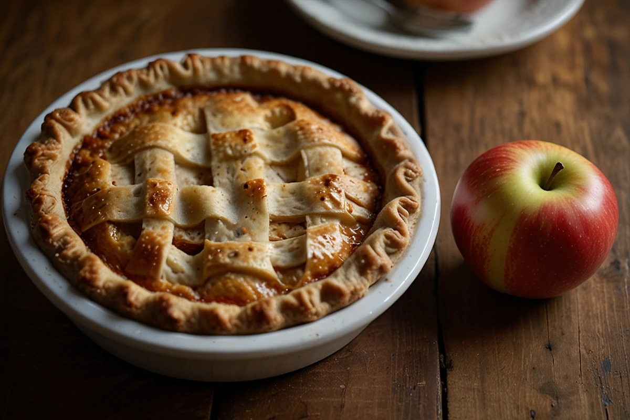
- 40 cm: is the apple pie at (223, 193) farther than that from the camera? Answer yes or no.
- yes
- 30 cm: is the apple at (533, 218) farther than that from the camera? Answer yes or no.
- yes
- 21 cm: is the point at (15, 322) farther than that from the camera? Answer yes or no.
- yes
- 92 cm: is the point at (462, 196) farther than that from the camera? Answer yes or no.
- no
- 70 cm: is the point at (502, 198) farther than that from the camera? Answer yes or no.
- no
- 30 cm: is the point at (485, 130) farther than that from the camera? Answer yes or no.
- yes
